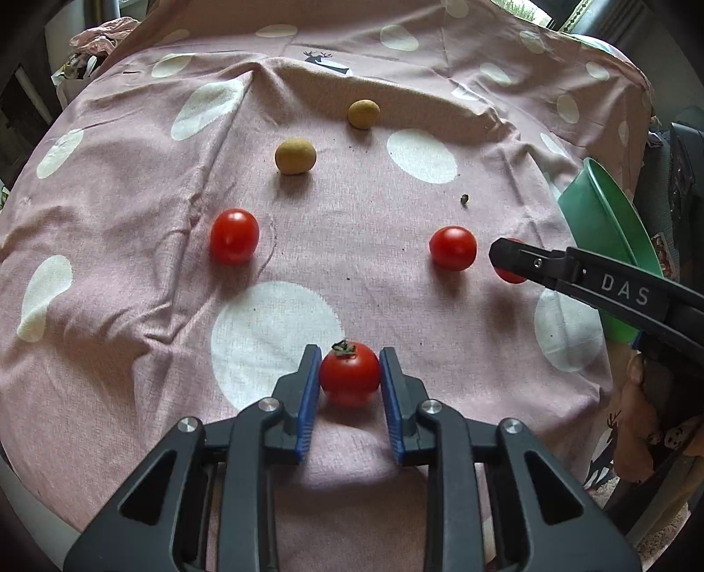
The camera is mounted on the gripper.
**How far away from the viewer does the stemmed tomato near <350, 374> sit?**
~0.104 meters

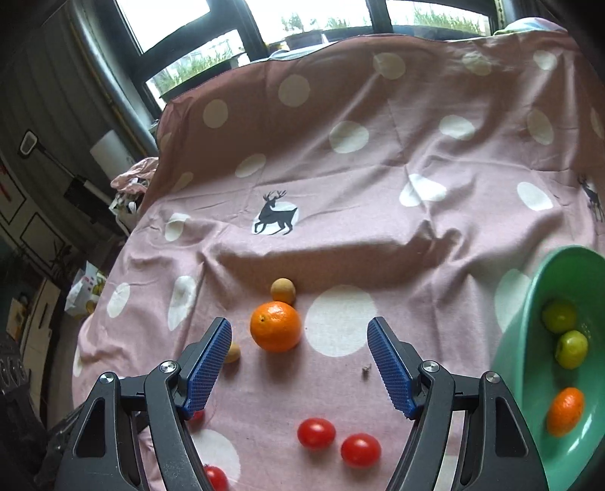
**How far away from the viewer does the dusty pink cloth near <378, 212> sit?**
~0.256 meters

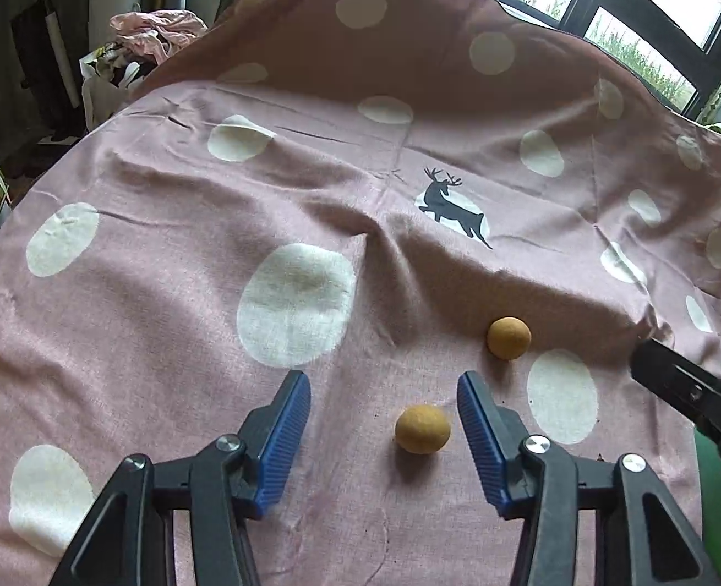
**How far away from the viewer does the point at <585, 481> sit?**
~0.061 meters

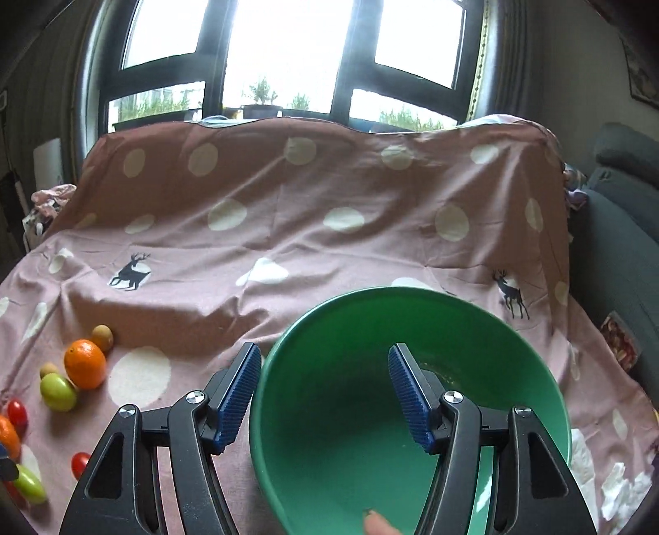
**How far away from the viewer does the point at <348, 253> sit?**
~0.374 meters

